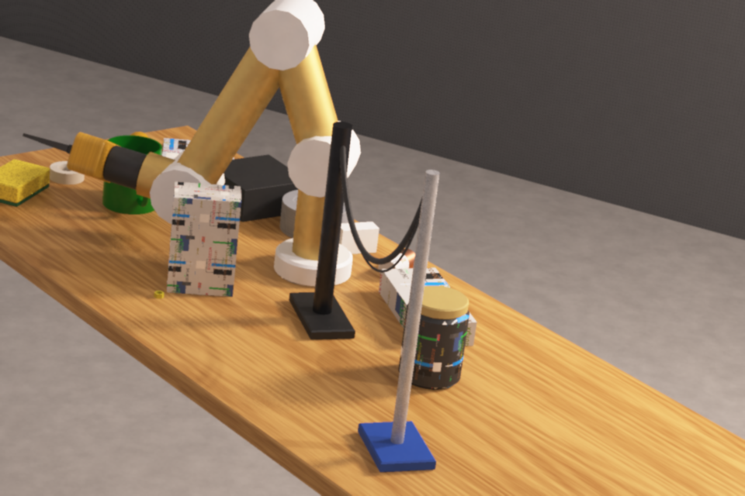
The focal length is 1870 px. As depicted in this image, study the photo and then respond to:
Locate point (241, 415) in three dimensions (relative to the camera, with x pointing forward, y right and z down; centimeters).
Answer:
(241.8, -16.9, 21.7)

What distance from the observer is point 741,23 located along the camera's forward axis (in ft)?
16.88

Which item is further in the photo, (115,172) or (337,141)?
(115,172)

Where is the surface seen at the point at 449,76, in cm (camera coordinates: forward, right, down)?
(559.1, 23.1, -51.4)

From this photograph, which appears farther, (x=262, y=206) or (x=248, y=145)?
(x=248, y=145)

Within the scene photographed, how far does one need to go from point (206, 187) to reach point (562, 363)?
57.5 cm

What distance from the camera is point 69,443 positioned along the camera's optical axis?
3872mm

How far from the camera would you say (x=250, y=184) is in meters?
3.01

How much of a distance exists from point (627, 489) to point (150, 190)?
88.2 cm

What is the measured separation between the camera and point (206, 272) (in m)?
2.72

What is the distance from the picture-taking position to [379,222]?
5160mm

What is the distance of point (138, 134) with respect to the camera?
3.21m

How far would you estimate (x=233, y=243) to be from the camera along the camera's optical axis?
2709 mm

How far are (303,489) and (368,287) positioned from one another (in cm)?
107.8

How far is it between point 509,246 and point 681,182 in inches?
23.95

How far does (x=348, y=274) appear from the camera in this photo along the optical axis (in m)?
2.83

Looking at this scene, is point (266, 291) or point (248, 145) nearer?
point (266, 291)
